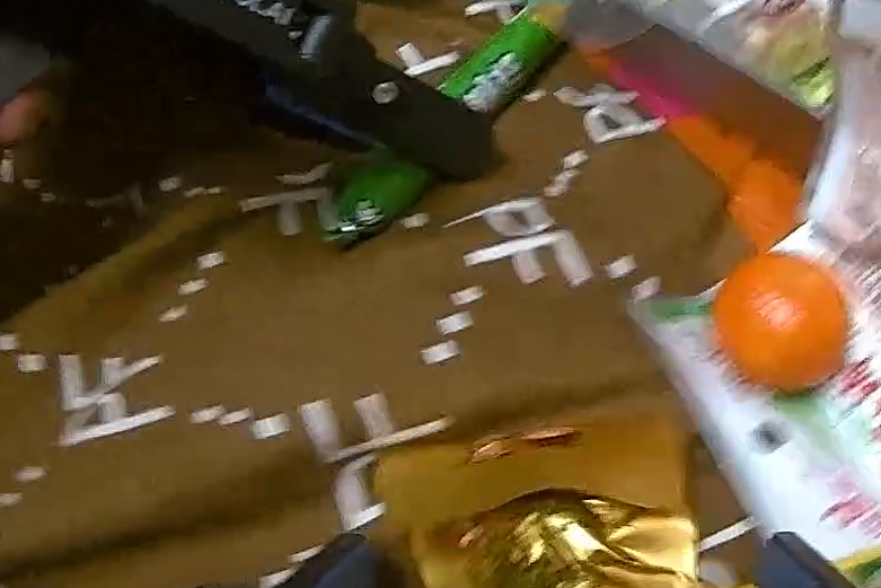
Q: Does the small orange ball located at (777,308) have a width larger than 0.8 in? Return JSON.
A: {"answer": true}
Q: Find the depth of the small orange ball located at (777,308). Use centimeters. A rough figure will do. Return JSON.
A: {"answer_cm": 19}
